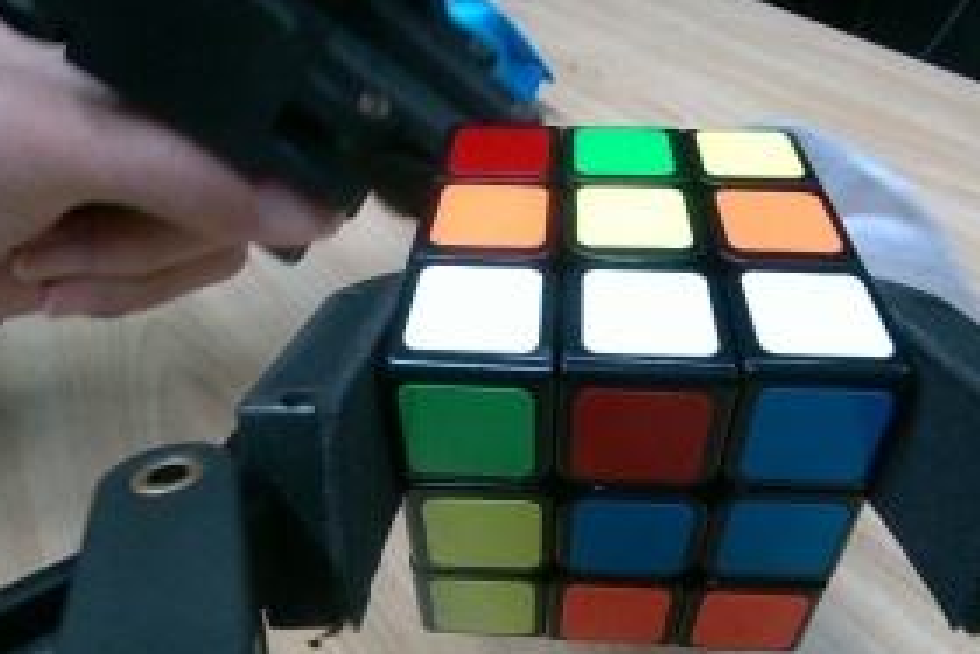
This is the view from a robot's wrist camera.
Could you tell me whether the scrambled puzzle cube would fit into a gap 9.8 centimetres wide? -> yes
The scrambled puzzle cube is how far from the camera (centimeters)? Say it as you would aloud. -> seven centimetres
